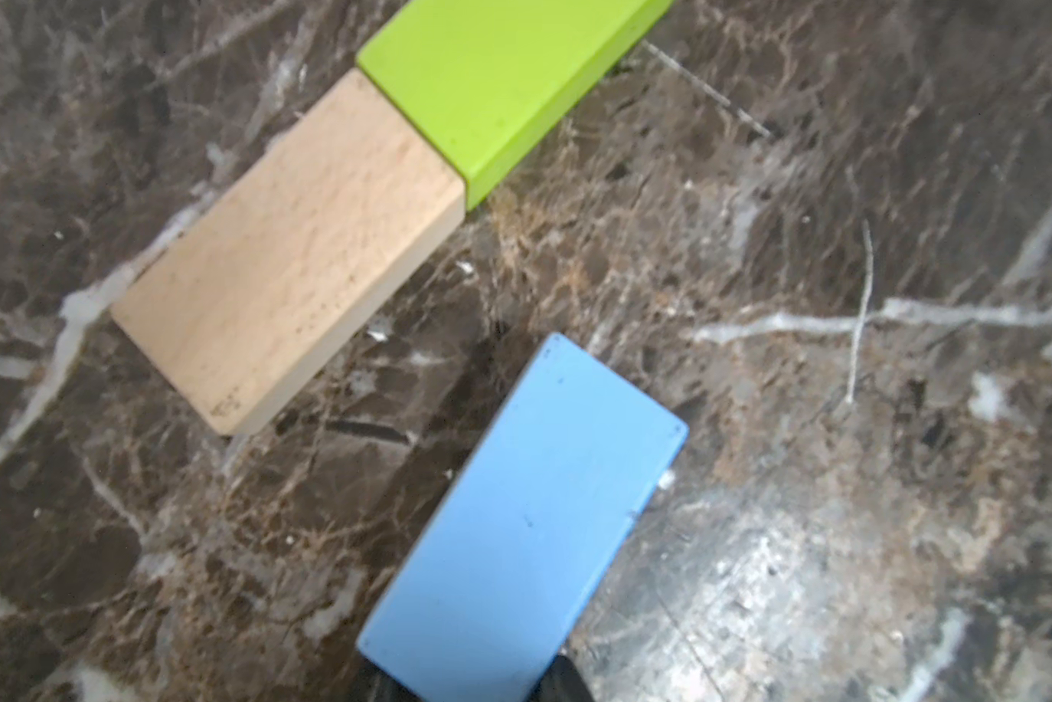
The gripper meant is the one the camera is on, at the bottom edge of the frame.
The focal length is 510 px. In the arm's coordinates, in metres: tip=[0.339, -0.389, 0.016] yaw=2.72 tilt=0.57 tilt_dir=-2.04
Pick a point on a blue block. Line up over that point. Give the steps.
Blue block: at (521, 539)
Spot straight below the gripper: (463, 683)
Offset right in the picture ≈ 0.010 m
Offset up in the picture ≈ 0.026 m
Picture right, in the arm's axes = (cos(yaw), sin(yaw)) = (cos(2.72), sin(2.72)) = (-0.912, 0.409)
Picture up, in the arm's axes = (-sin(yaw), cos(yaw)) = (-0.409, -0.912)
Move = offset right × picture right + offset up × picture up = 0.010 × (-0.912, 0.409) + 0.026 × (-0.409, -0.912) = (-0.020, -0.020) m
Target = tip + move = (0.339, -0.389) + (-0.020, -0.020) = (0.319, -0.409) m
Distance to move = √((-0.020)² + (-0.020)²) = 0.028 m
Lined up already (within 0.02 m)? 0.028 ≥ 0.02, so no
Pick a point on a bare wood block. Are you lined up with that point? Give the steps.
Bare wood block: at (292, 260)
Spot straight below the gripper: (463, 683)
Offset right in the picture ≈ -0.029 m
Offset up in the picture ≈ 0.071 m
Picture right, in the arm's axes = (cos(yaw), sin(yaw)) = (cos(2.72), sin(2.72)) = (-0.912, 0.409)
Picture up, in the arm's axes = (-sin(yaw), cos(yaw)) = (-0.409, -0.912)
Move = offset right × picture right + offset up × picture up = -0.029 × (-0.912, 0.409) + 0.071 × (-0.409, -0.912) = (-0.003, -0.077) m
Target = tip + move = (0.339, -0.389) + (-0.003, -0.077) = (0.336, -0.466) m
Distance to move = √((-0.003)² + (-0.077)²) = 0.077 m
Lined up (within 0.02 m)? 0.077 ≥ 0.02, so no
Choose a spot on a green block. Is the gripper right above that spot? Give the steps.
Green block: at (521, 45)
Spot straight below the gripper: (463, 683)
Offset right in the picture ≈ 0.011 m
Offset up in the picture ≈ 0.107 m
Picture right, in the arm's axes = (cos(yaw), sin(yaw)) = (cos(2.72), sin(2.72)) = (-0.912, 0.409)
Picture up, in the arm's axes = (-sin(yaw), cos(yaw)) = (-0.409, -0.912)
Move = offset right × picture right + offset up × picture up = 0.011 × (-0.912, 0.409) + 0.107 × (-0.409, -0.912) = (-0.054, -0.093) m
Target = tip + move = (0.339, -0.389) + (-0.054, -0.093) = (0.285, -0.482) m
Distance to move = √((-0.054)² + (-0.093)²) = 0.108 m
Lined up (within 0.02 m)? 0.108 ≥ 0.02, so no
